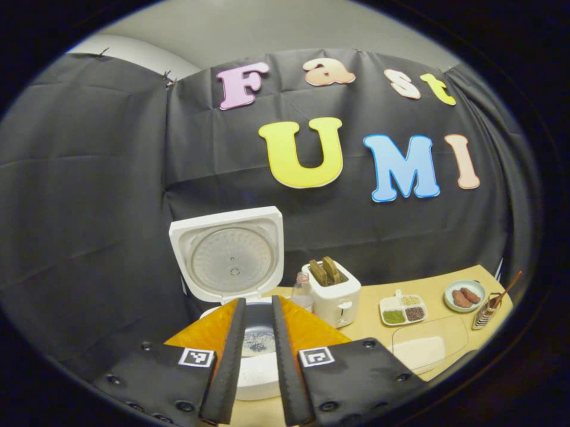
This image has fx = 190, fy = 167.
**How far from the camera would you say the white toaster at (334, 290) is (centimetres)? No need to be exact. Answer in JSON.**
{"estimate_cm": 46}

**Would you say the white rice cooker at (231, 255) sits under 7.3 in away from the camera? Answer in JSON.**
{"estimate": false}

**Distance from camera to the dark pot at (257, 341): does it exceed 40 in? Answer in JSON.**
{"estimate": false}

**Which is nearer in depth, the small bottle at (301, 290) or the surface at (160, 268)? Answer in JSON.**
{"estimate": "small bottle at (301, 290)"}

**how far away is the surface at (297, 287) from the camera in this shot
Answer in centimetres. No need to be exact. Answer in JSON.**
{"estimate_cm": 48}

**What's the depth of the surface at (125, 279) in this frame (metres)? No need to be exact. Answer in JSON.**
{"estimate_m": 0.52}

